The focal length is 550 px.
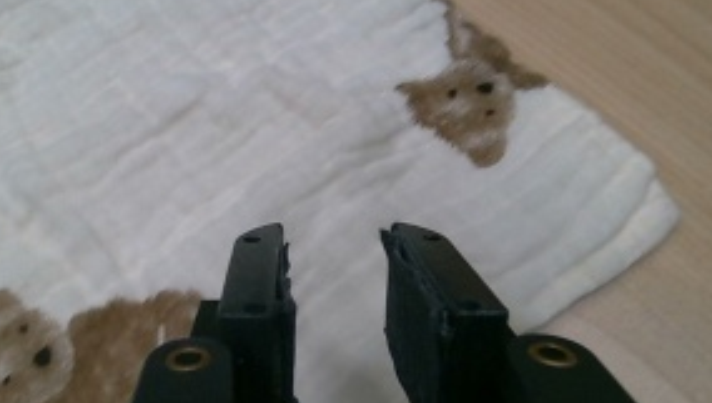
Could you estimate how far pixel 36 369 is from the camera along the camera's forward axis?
0.128 meters

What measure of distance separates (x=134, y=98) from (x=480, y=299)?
136mm

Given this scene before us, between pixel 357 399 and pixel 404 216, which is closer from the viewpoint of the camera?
pixel 357 399

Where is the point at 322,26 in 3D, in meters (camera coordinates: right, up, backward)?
(-0.012, 0.059, -0.186)

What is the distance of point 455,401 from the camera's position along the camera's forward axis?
7.1cm

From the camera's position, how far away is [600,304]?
0.147 m

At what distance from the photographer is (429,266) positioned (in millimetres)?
83

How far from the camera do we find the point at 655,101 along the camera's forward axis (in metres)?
0.178

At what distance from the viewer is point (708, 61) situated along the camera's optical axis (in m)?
0.186

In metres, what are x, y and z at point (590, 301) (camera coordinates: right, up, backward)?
(0.060, -0.026, -0.148)

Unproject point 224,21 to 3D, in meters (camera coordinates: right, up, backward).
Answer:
(-0.045, 0.062, -0.185)

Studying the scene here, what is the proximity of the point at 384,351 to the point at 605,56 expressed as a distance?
12.0 cm

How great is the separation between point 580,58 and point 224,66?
0.114 meters

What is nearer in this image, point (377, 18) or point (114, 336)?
point (114, 336)

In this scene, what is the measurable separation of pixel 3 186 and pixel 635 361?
179 millimetres

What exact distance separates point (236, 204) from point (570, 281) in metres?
0.092

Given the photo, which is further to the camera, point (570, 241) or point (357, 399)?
point (570, 241)

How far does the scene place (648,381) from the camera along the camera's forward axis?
0.139m

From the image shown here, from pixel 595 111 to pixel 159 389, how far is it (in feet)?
0.515

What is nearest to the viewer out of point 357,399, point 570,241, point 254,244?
point 254,244

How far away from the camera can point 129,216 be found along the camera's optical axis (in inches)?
5.89

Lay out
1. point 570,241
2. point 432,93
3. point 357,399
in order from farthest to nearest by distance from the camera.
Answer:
point 432,93, point 570,241, point 357,399

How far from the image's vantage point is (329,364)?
135 mm
